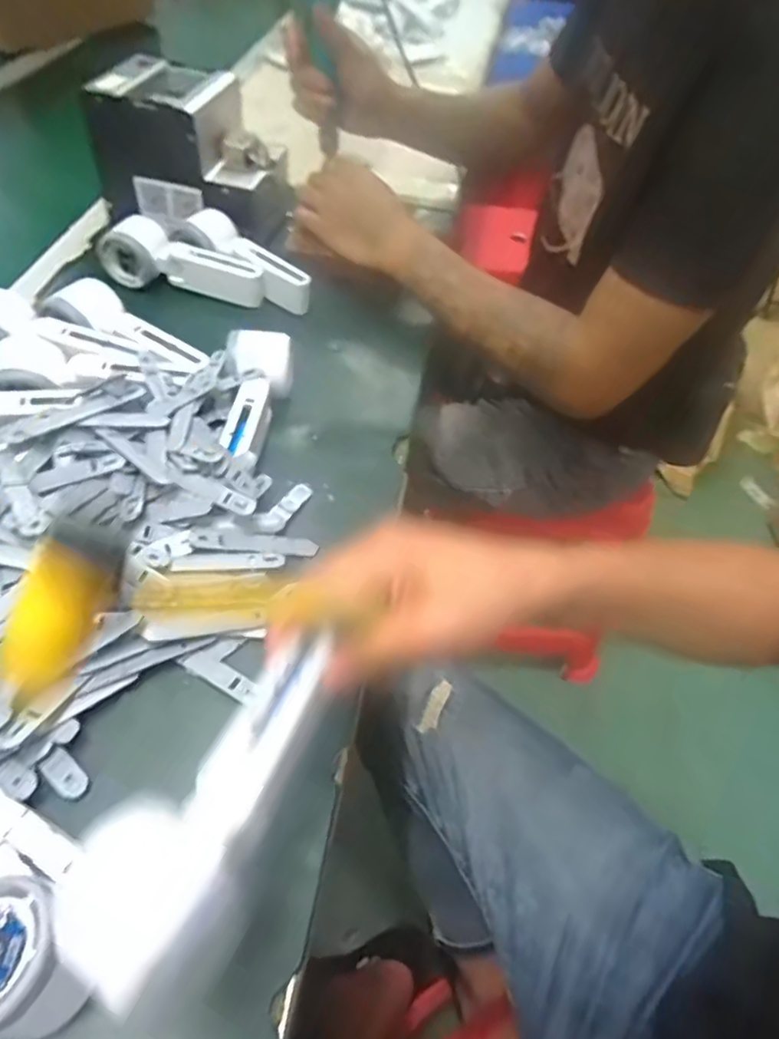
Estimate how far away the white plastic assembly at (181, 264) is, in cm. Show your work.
Opposite edges: (101, 236), (260, 306)
Physical span ≈ 18.3 cm
Span in the image = √((260 − 101)² + (306 − 236)²) = 174 px
Focal length ≈ 610 px
Distance = focal length × physical span / span in the image = 610 × 18.3 / 174 = 64.2 cm
